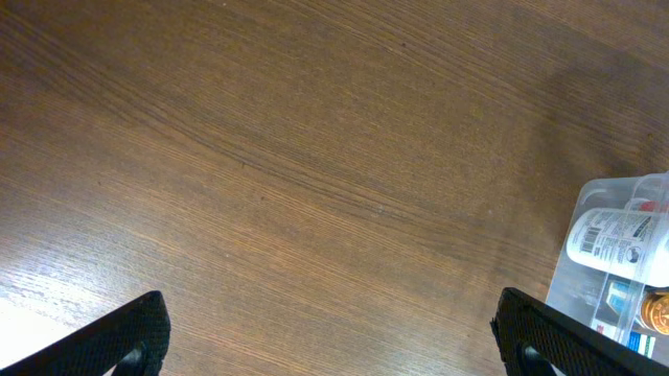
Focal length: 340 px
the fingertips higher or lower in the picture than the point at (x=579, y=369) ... Higher.
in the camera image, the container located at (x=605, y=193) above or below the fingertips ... Above.
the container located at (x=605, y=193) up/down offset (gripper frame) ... Down: 8.1 centimetres.
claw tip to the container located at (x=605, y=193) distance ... 36.6 centimetres.
